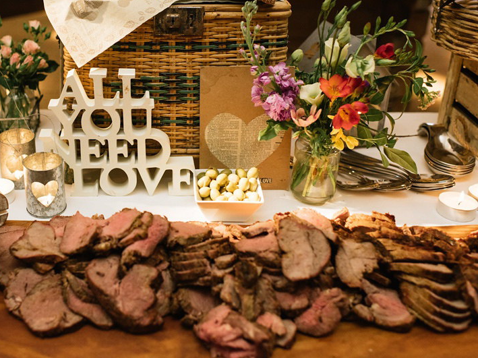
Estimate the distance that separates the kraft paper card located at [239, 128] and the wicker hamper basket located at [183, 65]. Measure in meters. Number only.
0.15
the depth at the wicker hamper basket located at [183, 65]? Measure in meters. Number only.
1.45
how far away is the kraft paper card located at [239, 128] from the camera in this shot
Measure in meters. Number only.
1.47
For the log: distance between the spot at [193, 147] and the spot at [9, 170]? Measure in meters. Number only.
0.33
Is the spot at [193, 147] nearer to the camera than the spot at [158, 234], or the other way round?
spot at [158, 234]
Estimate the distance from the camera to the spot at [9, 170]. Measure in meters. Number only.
1.50
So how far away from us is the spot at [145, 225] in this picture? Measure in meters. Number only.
1.27
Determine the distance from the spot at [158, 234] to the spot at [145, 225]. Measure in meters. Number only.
0.02
